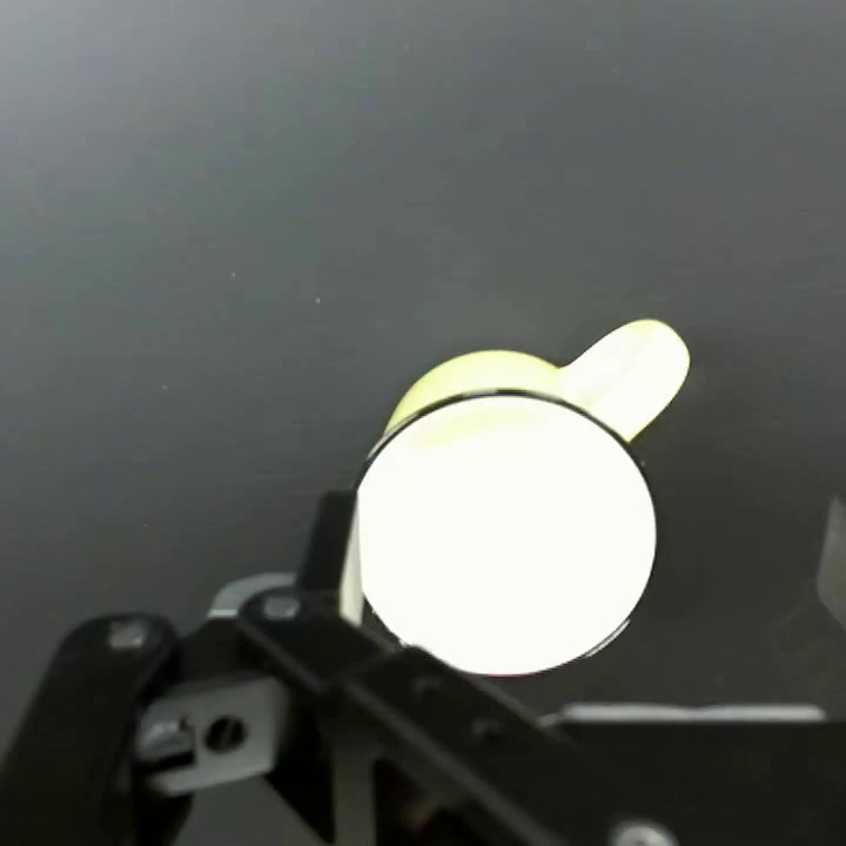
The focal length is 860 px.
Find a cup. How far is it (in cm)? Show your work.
Position in the image: (503, 534)
Edge pixels: (368, 462), (655, 513)
Span in the image = sqrt((655 - 368)^2 + (513 - 462)^2) = 291 px
Physical span: about 8.4 cm
Distance from the camera = focal length * physical span / span in the image = 860 * 8.4 / 291 = 24.8 cm
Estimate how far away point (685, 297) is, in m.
0.32
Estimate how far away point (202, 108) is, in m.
0.31
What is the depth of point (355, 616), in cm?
13.3
